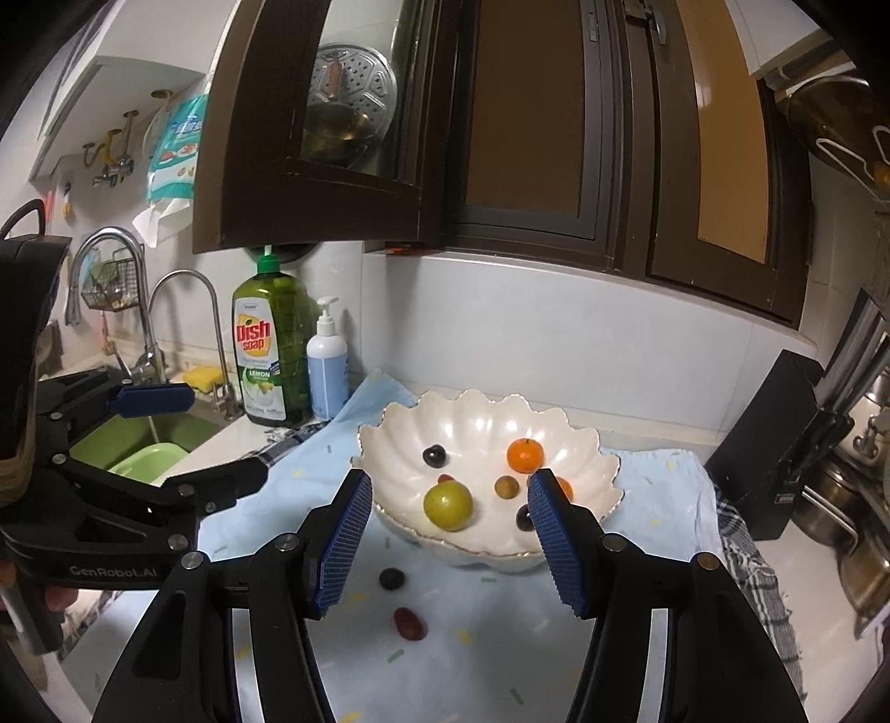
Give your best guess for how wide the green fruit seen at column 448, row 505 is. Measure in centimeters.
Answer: 4.9
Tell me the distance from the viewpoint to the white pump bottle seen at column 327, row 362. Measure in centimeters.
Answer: 44.9
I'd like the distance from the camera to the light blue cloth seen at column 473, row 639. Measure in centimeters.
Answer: 21.1
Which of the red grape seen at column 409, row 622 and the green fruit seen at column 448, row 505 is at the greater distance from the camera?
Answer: green fruit
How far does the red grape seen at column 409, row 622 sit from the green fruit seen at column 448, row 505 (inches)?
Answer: 4.5
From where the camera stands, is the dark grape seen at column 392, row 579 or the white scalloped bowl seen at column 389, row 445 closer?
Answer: dark grape
